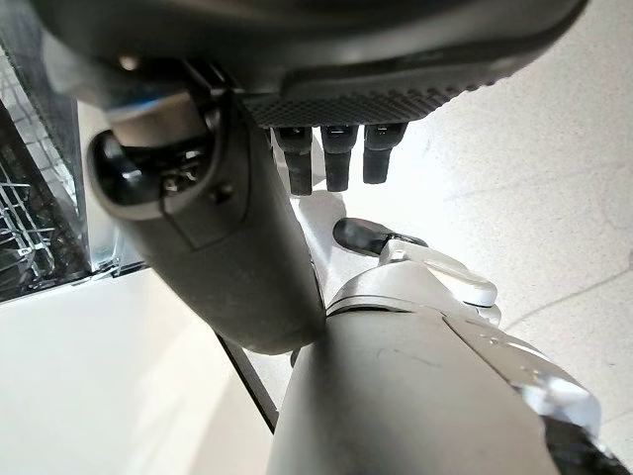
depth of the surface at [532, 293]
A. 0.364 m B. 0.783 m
B
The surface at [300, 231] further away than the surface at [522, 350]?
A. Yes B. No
B
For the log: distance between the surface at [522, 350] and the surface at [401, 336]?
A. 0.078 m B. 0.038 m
B
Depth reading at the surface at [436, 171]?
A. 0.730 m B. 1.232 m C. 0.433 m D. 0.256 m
A
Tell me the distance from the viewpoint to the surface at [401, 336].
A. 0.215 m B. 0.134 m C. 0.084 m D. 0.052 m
C
